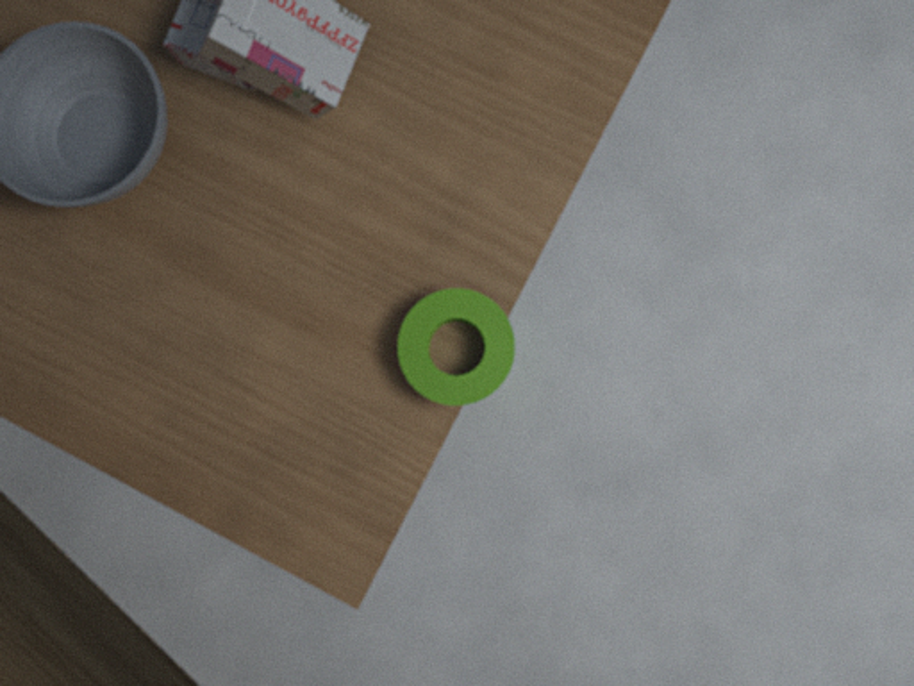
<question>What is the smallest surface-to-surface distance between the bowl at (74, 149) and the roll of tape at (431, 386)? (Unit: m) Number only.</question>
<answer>0.16</answer>
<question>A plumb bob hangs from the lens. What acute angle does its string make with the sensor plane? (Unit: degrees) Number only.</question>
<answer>86</answer>
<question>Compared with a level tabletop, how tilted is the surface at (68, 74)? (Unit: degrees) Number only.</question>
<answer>50</answer>
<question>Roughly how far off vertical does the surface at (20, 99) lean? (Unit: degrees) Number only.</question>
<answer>30</answer>
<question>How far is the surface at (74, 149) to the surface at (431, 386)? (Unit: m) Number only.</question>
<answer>0.25</answer>
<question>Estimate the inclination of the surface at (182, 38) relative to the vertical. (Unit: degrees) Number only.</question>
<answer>89</answer>
